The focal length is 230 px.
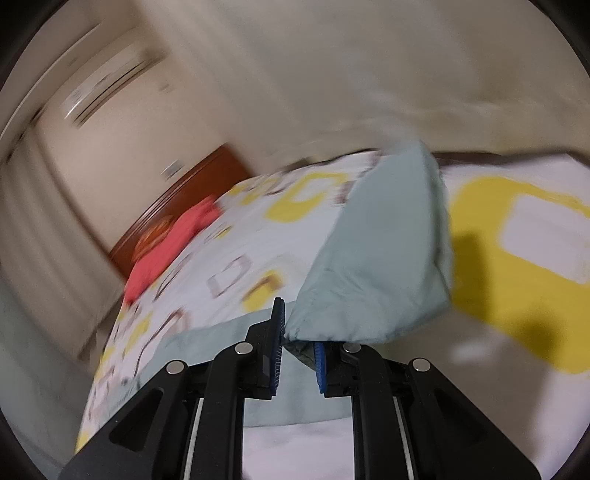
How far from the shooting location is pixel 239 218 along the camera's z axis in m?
0.874

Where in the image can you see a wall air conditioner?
[107,88]

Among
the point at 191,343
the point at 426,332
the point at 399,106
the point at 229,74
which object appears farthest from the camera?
the point at 229,74

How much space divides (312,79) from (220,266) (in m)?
0.537

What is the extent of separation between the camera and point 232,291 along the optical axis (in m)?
0.439

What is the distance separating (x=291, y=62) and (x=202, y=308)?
627 millimetres

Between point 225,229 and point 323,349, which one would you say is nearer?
point 323,349

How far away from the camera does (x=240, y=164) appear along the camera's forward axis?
1.700m

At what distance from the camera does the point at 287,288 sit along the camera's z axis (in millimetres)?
337

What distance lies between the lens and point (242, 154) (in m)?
1.532

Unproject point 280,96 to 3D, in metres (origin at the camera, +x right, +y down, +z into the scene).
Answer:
(-0.054, -0.454, 0.568)

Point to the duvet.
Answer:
[376,266]

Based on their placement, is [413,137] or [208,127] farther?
[208,127]

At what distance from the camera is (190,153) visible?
1.586 metres

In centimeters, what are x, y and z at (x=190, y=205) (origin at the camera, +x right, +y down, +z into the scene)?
(-84.6, -33.2, 161.6)

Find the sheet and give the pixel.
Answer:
(221, 250)

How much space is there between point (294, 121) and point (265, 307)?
56.5 centimetres

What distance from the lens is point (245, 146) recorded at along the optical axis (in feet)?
4.357

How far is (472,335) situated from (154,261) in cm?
147.4

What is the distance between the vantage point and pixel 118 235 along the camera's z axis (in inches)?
57.23
